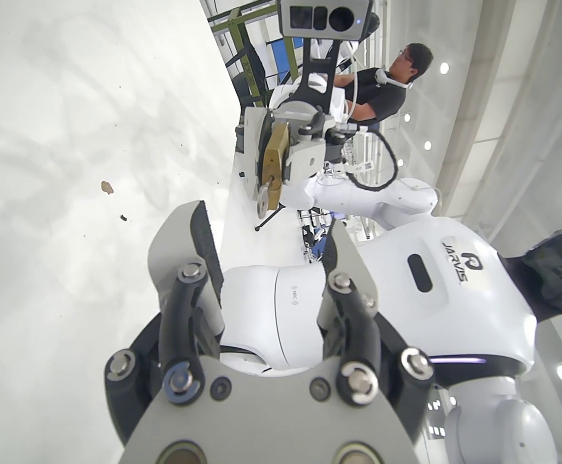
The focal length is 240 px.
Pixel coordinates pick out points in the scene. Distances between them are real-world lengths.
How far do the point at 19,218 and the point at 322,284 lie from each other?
0.43m

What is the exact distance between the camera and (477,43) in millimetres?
3056

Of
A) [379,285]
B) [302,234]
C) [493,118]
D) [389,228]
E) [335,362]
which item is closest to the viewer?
[335,362]

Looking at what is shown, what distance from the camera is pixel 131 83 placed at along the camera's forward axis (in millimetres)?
269

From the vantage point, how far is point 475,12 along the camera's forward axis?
9.385 feet

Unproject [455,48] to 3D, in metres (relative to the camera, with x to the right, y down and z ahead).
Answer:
(2.749, -2.869, 3.405)

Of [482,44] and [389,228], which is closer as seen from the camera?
[389,228]

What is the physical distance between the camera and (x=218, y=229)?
451 mm

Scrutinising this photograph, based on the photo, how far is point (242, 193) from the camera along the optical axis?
253.4 cm

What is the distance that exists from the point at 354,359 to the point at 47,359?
20.9cm

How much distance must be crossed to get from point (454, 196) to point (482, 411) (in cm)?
533.6

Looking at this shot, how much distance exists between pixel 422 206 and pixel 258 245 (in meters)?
2.38

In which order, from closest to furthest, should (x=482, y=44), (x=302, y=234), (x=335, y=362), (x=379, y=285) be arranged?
(x=335, y=362), (x=379, y=285), (x=482, y=44), (x=302, y=234)

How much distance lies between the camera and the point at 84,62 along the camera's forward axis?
0.678 feet

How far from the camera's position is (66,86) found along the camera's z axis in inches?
7.37

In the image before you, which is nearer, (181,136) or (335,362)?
(335,362)

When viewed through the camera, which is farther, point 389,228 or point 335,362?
point 389,228

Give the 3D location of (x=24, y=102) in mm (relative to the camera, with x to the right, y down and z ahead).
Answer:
(-193, -97, 153)

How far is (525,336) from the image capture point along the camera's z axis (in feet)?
1.13

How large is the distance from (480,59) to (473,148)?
131.7 cm

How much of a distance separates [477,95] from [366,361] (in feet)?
16.16

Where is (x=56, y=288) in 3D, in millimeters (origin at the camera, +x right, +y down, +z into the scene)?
(-168, 42, 166)

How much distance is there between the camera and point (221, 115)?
1.798ft
